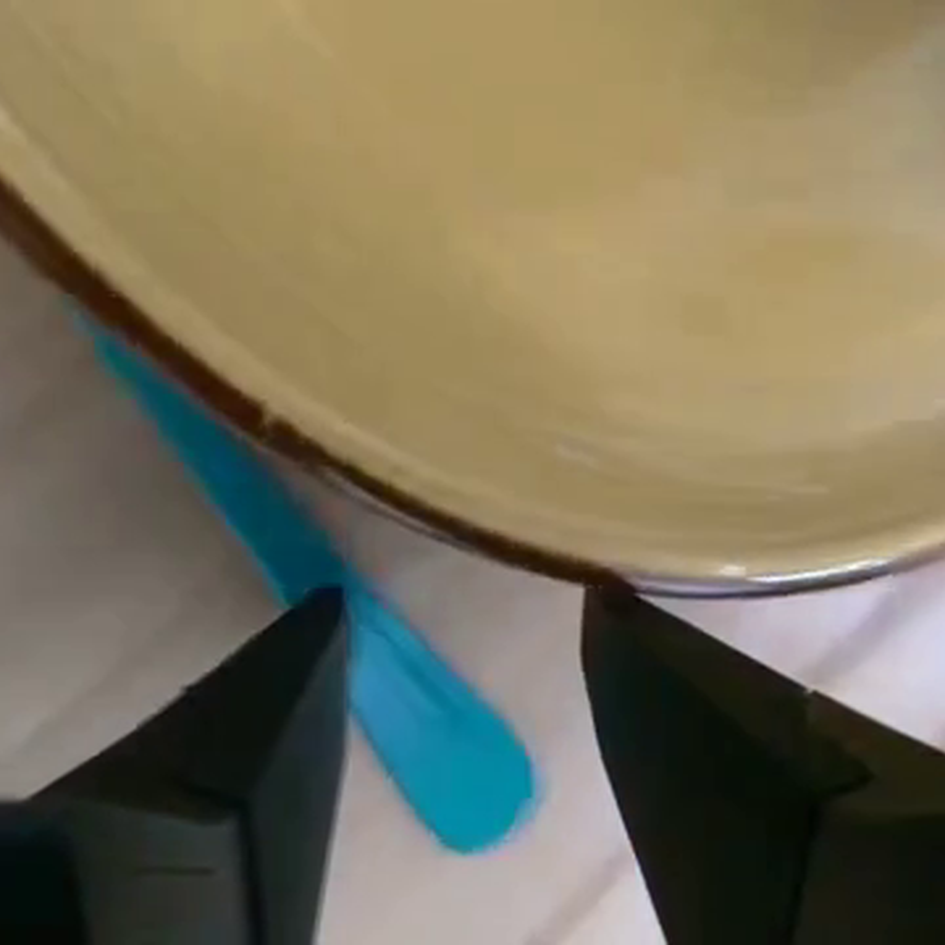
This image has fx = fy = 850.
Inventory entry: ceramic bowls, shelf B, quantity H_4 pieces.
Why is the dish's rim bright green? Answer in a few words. It isn't; the rim is brown.
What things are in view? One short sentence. A beige dish with a dark edge, a blue handle, two black gripper fingers and a pale surface are in view.
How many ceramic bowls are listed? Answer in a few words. H_4 pieces
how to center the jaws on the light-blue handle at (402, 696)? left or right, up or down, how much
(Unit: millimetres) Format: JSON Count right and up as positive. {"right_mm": -9, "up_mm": -12}
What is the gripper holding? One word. Nothing
